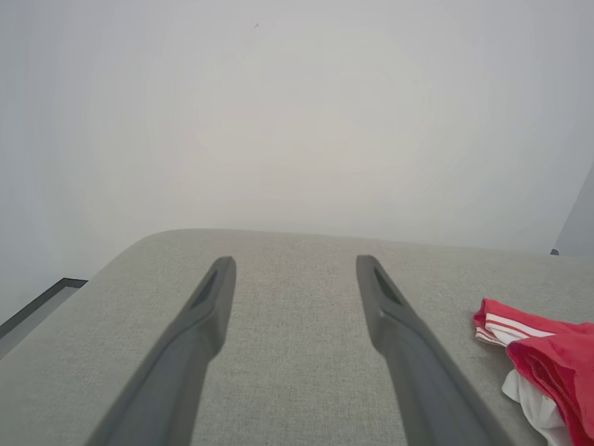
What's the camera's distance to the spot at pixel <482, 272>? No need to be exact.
~43 cm.

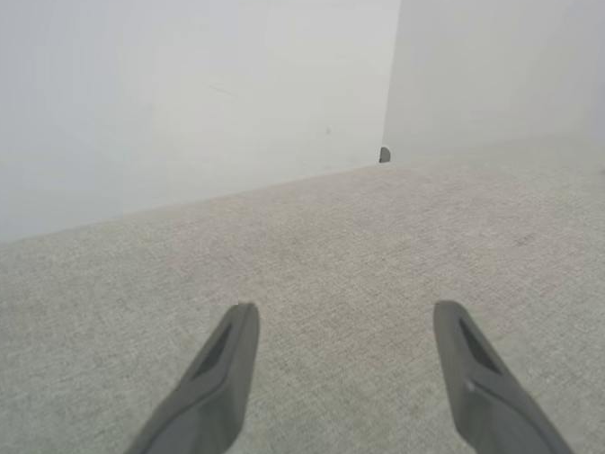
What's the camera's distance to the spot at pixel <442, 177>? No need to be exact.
~36 cm.

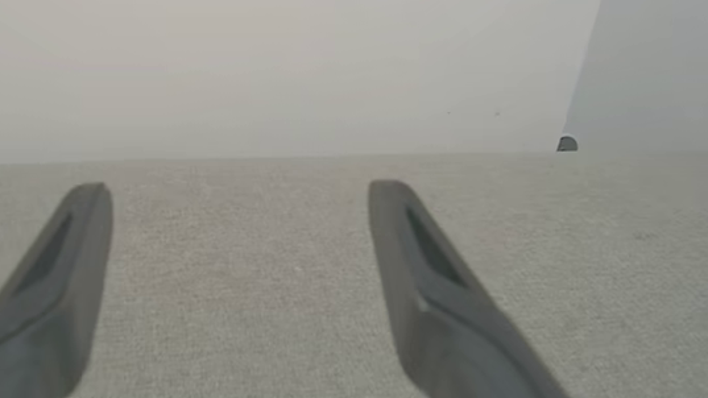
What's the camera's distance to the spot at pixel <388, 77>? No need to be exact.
~80 cm.

